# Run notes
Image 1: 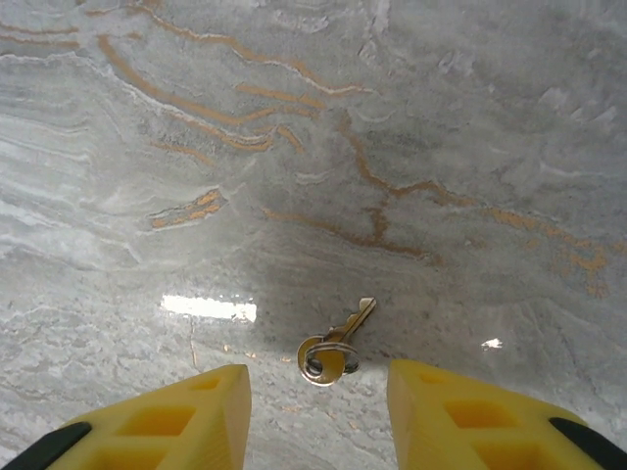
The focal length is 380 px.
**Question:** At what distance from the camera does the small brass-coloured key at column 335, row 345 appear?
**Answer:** Approx. 10.7 centimetres

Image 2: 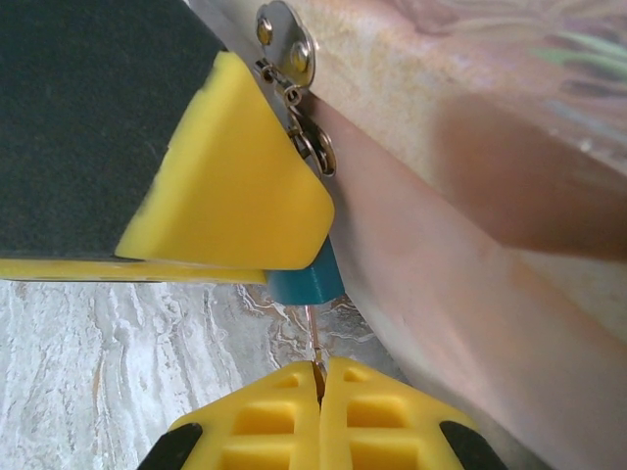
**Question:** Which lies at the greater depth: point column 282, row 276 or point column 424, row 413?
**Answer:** Point column 282, row 276

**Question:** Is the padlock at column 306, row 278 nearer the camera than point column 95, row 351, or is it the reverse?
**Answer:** The padlock at column 306, row 278

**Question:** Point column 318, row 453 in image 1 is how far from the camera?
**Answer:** Approx. 11.8 centimetres

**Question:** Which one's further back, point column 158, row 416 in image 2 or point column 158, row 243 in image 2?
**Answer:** Point column 158, row 416 in image 2

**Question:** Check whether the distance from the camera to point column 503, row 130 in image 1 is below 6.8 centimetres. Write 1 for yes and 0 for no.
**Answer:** 0

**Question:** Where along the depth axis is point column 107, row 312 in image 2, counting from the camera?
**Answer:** Approx. 18.8 centimetres

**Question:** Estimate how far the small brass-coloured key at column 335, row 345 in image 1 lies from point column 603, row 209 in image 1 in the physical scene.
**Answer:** Approx. 7.4 centimetres

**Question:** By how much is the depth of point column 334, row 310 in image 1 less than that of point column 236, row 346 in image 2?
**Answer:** 5.3 centimetres

